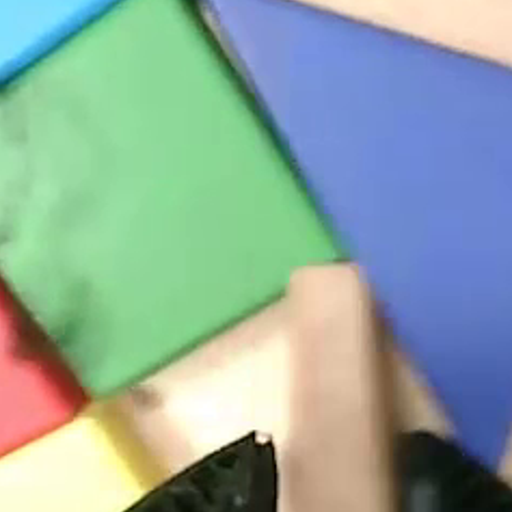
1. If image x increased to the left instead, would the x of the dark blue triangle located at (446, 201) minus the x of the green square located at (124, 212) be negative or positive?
Negative
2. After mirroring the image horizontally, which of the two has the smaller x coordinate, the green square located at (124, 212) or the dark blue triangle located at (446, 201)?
The dark blue triangle
